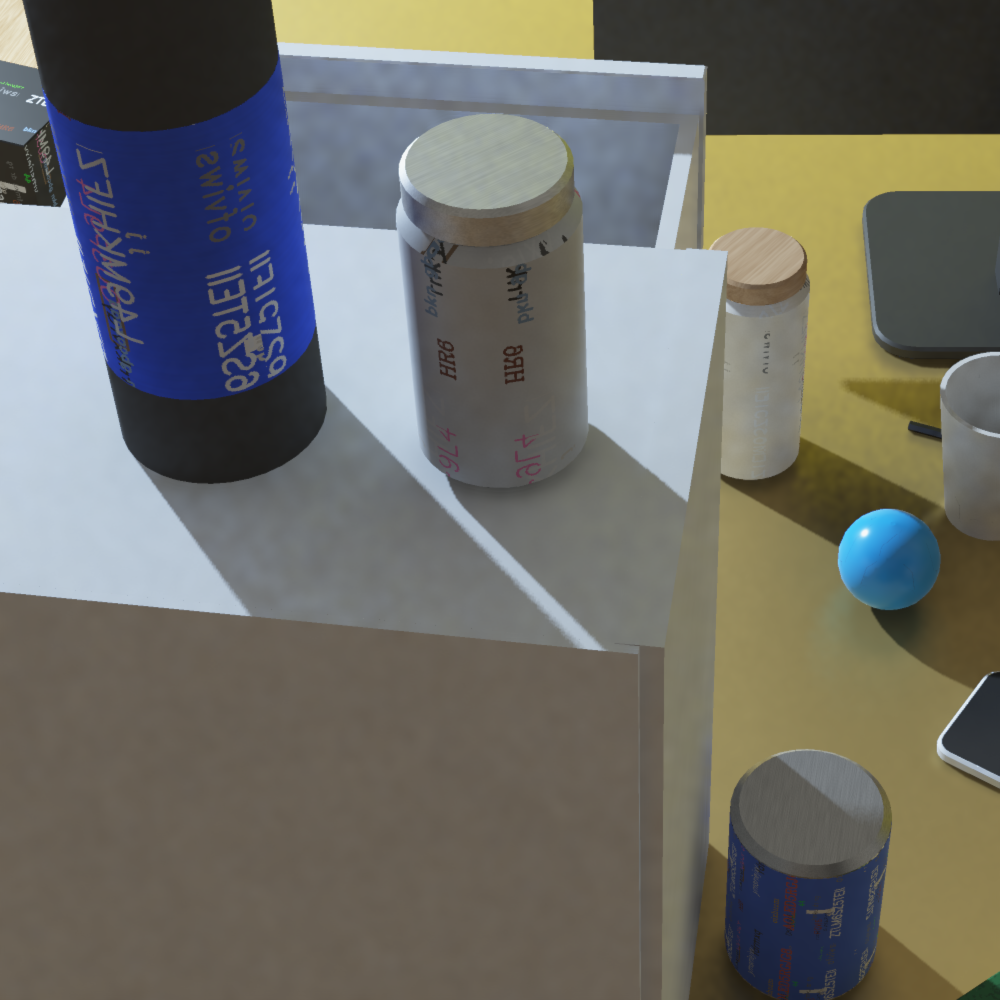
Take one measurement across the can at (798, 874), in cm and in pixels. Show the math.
True span ≈ 7.2 cm
Edges: (727, 871), (884, 878)
Span in pixels = √((884 − 727)² + (878 − 871)²) = 157 px
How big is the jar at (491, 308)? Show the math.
True span ≈ 12.9 cm
Edges: (486, 114), (497, 487)
Span in pixels = √((497 − 486)² + (487 − 114)²) = 373 px
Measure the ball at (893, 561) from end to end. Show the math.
True span ≈ 5.5 cm
Edges: (844, 537), (934, 581)
Span in pixels = √((934 − 844)² + (581 − 537)²) = 100 px
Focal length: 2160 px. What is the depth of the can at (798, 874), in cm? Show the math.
Distance = focal length × true span ÷ span in pixels = 2160 × 7.2 ÷ 157 = 99.1 cm
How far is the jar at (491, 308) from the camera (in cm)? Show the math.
Distance = focal length × true span ÷ span in pixels = 2160 × 12.9 ÷ 373 = 74.7 cm
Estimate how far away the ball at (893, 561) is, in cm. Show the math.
Distance = focal length × true span ÷ span in pixels = 2160 × 5.5 ÷ 100 = 118.8 cm
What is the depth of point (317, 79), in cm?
100.7
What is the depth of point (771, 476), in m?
1.301
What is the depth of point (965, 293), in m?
1.410
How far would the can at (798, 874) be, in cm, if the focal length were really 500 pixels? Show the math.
Distance = focal length × true span ÷ span in pixels = 500 × 7.2 ÷ 157 = 22.9 cm
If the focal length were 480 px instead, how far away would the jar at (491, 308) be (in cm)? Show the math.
Distance = focal length × true span ÷ span in pixels = 480 × 12.9 ÷ 373 = 16.6 cm
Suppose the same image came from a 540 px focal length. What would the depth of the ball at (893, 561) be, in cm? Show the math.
Distance = focal length × true span ÷ span in pixels = 540 × 5.5 ÷ 100 = 29.7 cm
